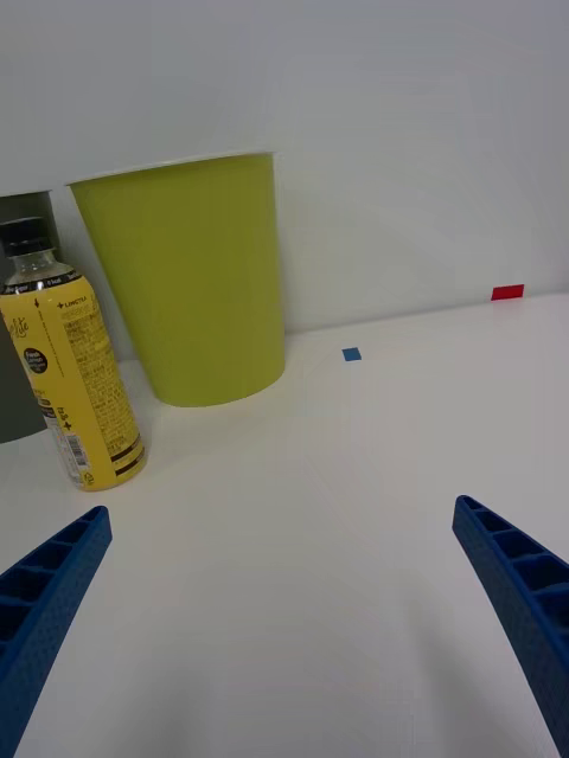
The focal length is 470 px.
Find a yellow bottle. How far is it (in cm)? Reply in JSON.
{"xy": [78, 379], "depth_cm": 33.2}
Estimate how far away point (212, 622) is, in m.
0.248
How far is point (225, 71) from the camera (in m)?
0.499
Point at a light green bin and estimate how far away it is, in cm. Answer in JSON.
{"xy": [196, 284], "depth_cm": 41.8}
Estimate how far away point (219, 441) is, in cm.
41.4
